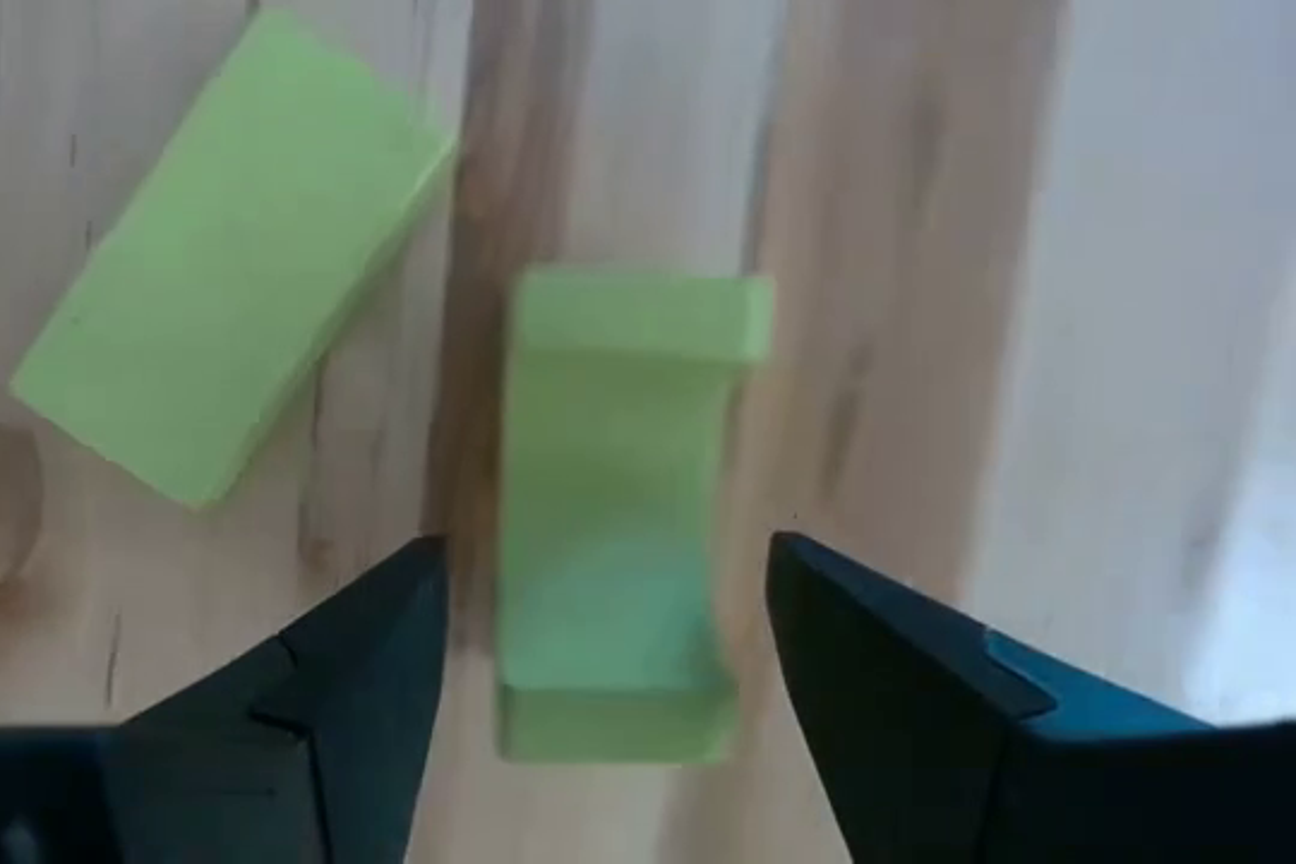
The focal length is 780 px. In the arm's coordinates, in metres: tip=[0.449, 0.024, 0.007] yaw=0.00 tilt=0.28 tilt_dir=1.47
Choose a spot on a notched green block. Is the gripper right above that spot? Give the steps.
Notched green block: pixel (618, 502)
Where the gripper would land: (620, 567)
Error right in the picture ≈ 0.000 m
Error up in the picture ≈ 0.010 m
Picture right, in the arm's axes = (cos(yaw), sin(yaw)) = (cos(0.00), sin(0.00)) = (1.000, 0.000)
Picture up, in the arm's axes = (-sin(yaw), cos(yaw)) = (0.000, 1.000)
Move = error right × picture right + error up × picture up = 0.000 × (1.000, 0.000) + 0.010 × (0.000, 1.000) = (0.000, 0.010) m
Target = tip + move = (0.449, 0.024) + (0.000, 0.010) = (0.449, 0.034) m
Distance to move = √(0.000² + 0.010²) = 0.010 m
Lined up (within 0.02 m)? 0.010 < 0.02, so yes
